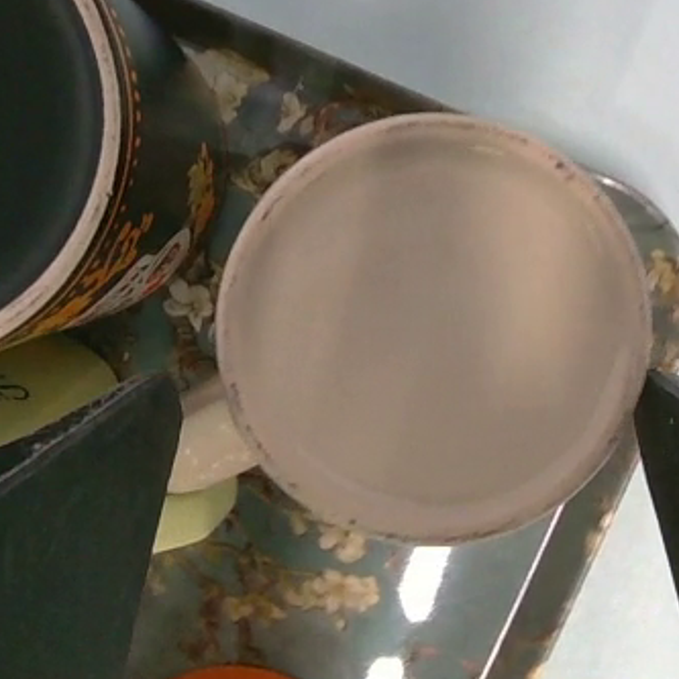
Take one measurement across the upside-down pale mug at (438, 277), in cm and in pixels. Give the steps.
Real size ≈ 7.3 cm
Opposite edges: (385, 536), (471, 117)
Size in the image = sqrt((471 - 385)^2 + (536 - 117)^2) = 428 px
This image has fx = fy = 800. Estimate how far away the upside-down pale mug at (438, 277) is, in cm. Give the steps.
Depth = focal length * real size / size in the image = 800 * 7.3 / 428 = 13.6 cm
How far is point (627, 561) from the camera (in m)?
0.289
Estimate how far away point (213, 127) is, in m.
0.243
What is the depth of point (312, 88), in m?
0.263
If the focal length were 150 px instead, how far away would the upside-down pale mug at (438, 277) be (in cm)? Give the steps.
Depth = focal length * real size / size in the image = 150 * 7.3 / 428 = 2.6 cm
